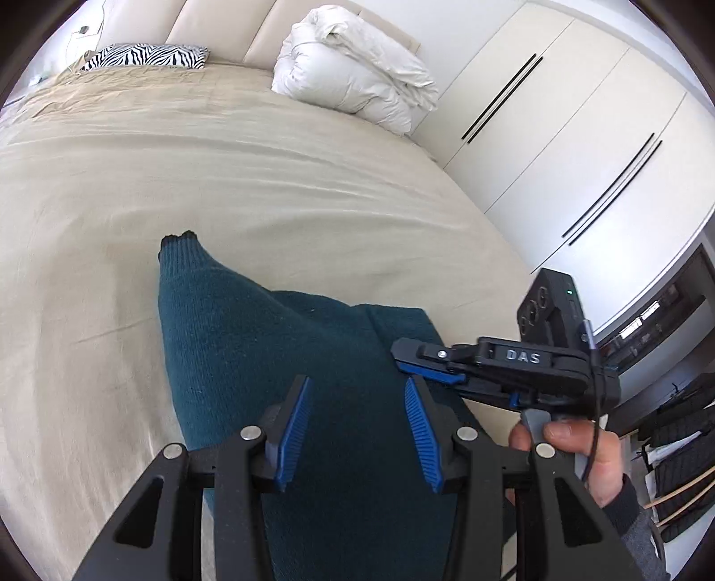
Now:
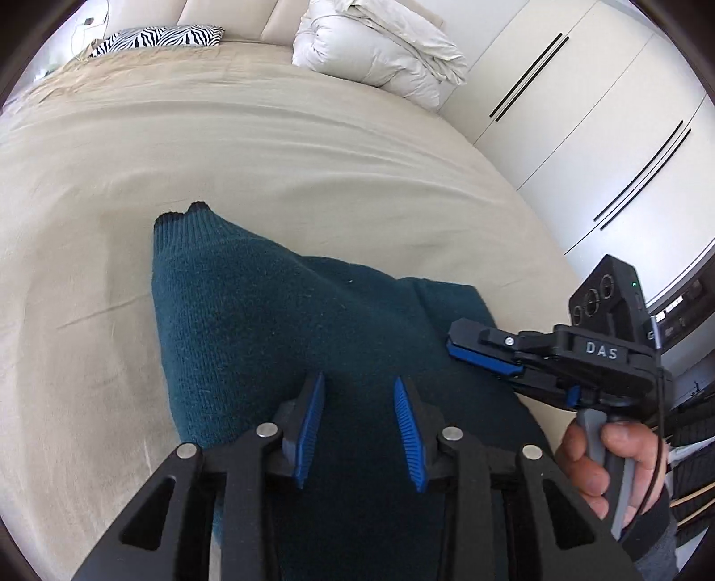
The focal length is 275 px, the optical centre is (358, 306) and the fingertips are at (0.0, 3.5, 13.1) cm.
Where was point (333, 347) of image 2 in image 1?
[302, 364]
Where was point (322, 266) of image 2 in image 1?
[288, 298]
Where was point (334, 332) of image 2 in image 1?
[301, 351]
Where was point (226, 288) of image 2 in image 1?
[215, 304]
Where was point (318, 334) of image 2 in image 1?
[289, 353]
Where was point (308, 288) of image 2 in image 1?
[278, 314]
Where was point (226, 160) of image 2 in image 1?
[211, 199]
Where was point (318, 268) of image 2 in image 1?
[285, 300]
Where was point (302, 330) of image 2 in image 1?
[276, 346]
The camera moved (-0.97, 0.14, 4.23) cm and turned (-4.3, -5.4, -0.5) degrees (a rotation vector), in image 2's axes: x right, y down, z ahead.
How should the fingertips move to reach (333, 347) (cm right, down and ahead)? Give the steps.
In image 1: (302, 364)
Lens distortion: small
Corrected for the turn = (302, 364) rotated by (4.3, 5.4, 0.5) degrees = (329, 342)
Disparity in y = 342 - 347 = -5 px, too small to triangulate
Depth ≈ 13.1 cm
Right of the camera = (x - centre x) * depth / focal length = (333 - 358) * 13.1 / 275 = -1.2 cm
Down from the camera = (y - centre y) * depth / focal length = (347 - 306) * 13.1 / 275 = 2.0 cm
From the fingertips = (right, down, depth) - fingertips = (-1.2, 2.0, 13.1) - (0.0, 3.5, 13.1) = (-1.2, -1.5, 0.0) cm
Between the fingers? maybe
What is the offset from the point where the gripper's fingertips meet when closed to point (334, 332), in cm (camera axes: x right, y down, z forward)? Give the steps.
In image 1: (301, 351)
Lens distortion: small
Corrected for the turn = (301, 351) rotated by (4.3, 5.4, 0.5) degrees = (328, 329)
Disparity in x = 328 - 334 = -6 px, too small to triangulate
Depth ≈ 13.6 cm
Right of the camera = (x - centre x) * depth / focal length = (334 - 358) * 13.6 / 275 = -1.2 cm
Down from the camera = (y - centre y) * depth / focal length = (332 - 306) * 13.6 / 275 = 1.3 cm
From the fingertips = (right, down, depth) - fingertips = (-1.2, 1.3, 13.6) - (0.0, 3.5, 13.1) = (-1.2, -2.2, 0.5) cm
Between the fingers? no
